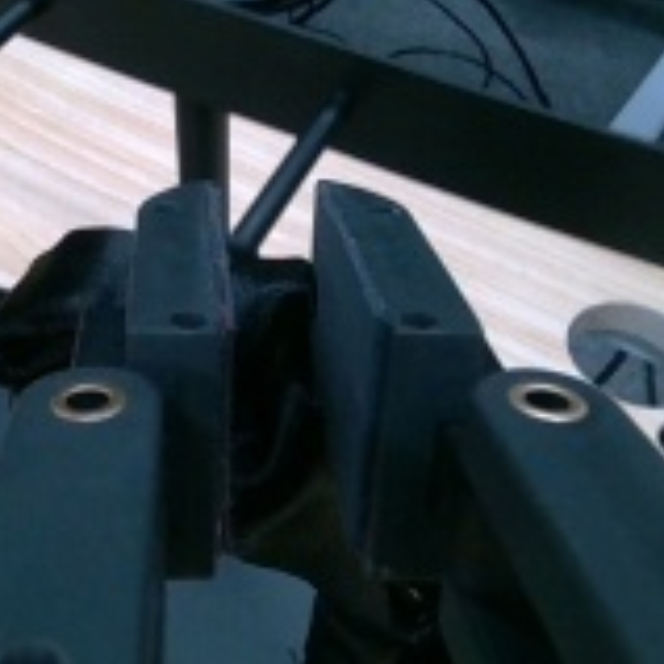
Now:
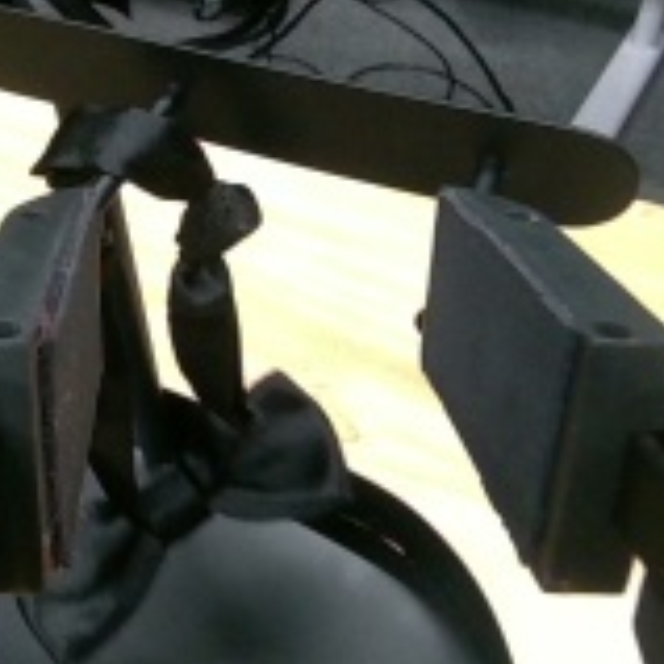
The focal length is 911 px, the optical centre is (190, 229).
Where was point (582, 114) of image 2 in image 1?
[619, 119]
